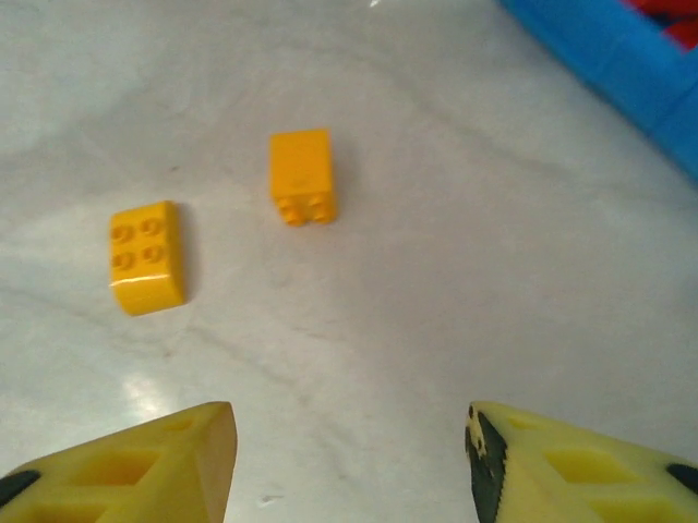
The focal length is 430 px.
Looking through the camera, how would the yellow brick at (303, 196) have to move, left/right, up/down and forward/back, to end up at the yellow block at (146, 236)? left: 0.085 m, down: 0.020 m, forward: 0.011 m
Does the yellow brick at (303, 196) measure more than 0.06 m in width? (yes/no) no
